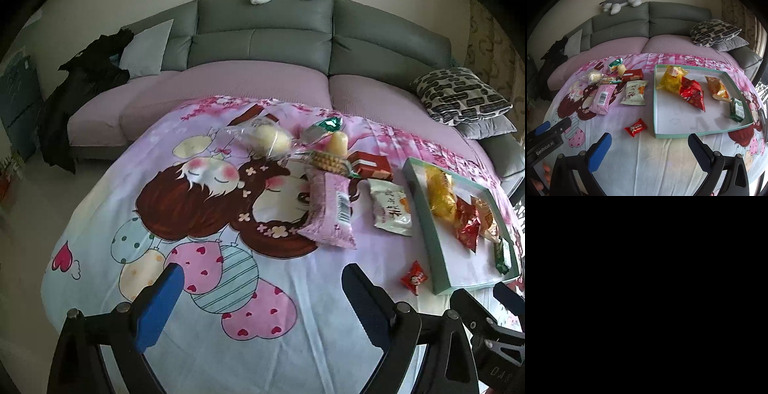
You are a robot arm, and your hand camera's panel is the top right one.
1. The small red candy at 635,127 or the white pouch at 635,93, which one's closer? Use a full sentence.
Comparing the white pouch at 635,93 with the small red candy at 635,127, the nearer to the camera is the small red candy.
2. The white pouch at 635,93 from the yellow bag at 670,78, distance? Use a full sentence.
The white pouch at 635,93 and the yellow bag at 670,78 sit about 95 mm from each other.
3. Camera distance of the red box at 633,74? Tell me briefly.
The red box at 633,74 sits 278 mm from the camera.
